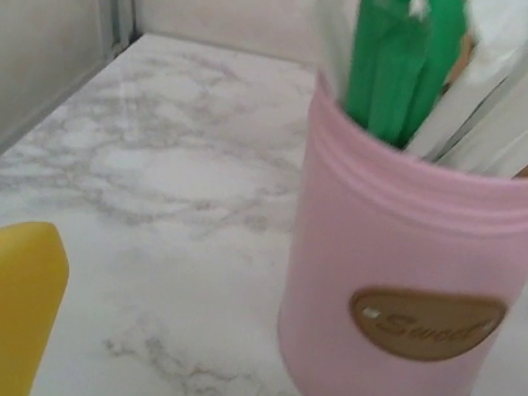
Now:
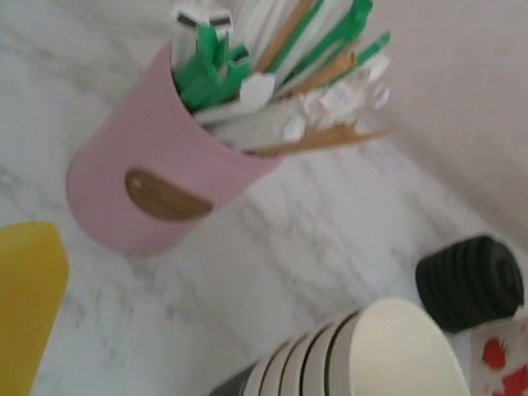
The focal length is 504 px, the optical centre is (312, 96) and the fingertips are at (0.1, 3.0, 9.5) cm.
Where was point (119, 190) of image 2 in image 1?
[353, 337]
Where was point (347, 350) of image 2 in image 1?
out of view
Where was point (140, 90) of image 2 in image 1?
[312, 172]
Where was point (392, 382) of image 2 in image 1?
out of view
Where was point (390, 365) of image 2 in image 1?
out of view
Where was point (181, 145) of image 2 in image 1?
[408, 215]
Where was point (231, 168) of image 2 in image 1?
[508, 216]
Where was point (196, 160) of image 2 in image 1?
[444, 230]
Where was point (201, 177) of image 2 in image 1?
[465, 258]
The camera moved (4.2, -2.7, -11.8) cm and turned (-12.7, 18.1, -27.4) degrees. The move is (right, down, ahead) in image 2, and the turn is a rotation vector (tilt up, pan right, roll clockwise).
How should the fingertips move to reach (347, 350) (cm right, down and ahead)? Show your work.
Match in image 1: out of view, so can't triangulate
Estimated depth ≈ 22.6 cm
Right of the camera = (x − centre x) × depth ÷ focal length = (347 − 312) × 22.6 ÷ 504 = 1.6 cm
Down from the camera = (y − centre y) × depth ÷ focal length = (350 − 96) × 22.6 ÷ 504 = 11.4 cm
From the fingertips = (right, down, depth) − fingertips = (1.6, 11.4, 22.6) − (0.1, 3.0, 9.5) = (1.5, 8.4, 13.1) cm
Between the fingers? no
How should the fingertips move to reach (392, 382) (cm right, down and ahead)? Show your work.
Match in image 1: out of view, so can't triangulate
Estimated depth ≈ 28.1 cm
Right of the camera ≈ 4.5 cm
Down from the camera ≈ 16.1 cm
From the fingertips = (right, down, depth) − fingertips = (4.5, 16.1, 28.1) − (0.1, 3.0, 9.5) = (4.4, 13.1, 18.6) cm
Between the fingers? no
